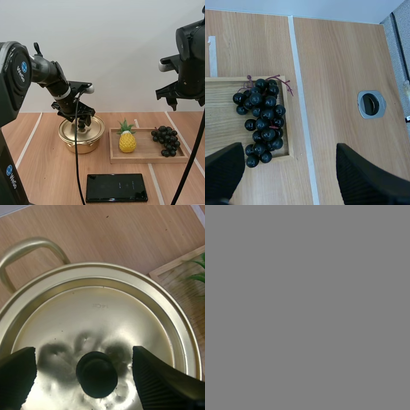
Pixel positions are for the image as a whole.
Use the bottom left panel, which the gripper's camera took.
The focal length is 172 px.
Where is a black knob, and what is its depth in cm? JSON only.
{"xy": [97, 374], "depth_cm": 10.5}
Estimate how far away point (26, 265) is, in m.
0.210
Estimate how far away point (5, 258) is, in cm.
11.8
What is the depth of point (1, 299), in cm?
20.2
